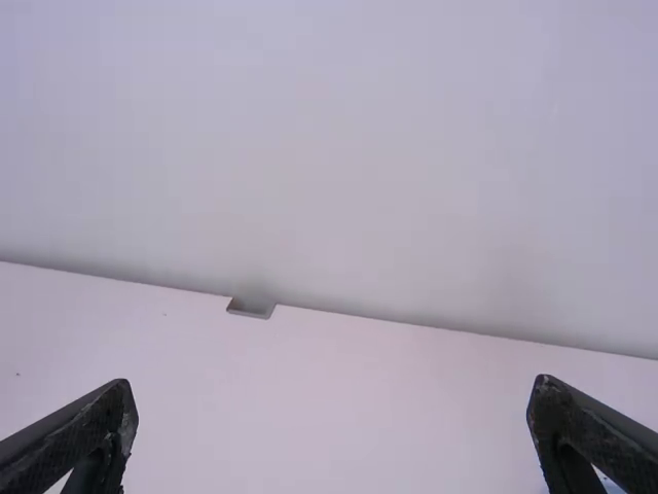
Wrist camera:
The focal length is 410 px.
does the spot at pixel x=49, y=392 exceed 100cm in distance from the camera
(Y/N) -> N
which is deeper the spot at pixel x=495, y=381 or the spot at pixel x=15, y=201 -> the spot at pixel x=15, y=201
Which of the spot at pixel x=606, y=90 and the spot at pixel x=65, y=62 is the camera farther from? -> the spot at pixel x=65, y=62
